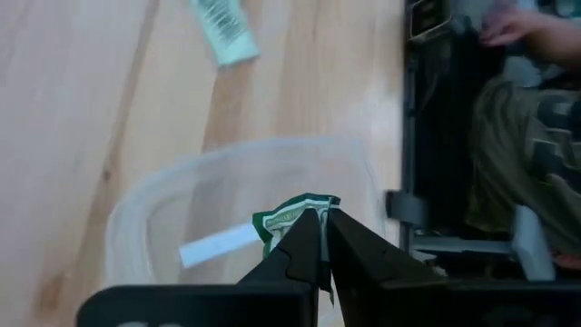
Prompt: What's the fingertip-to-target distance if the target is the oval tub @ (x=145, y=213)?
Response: approximately 10.4 centimetres

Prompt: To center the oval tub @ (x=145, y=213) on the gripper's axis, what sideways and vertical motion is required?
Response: left: 9.1 centimetres / down: 2.3 centimetres

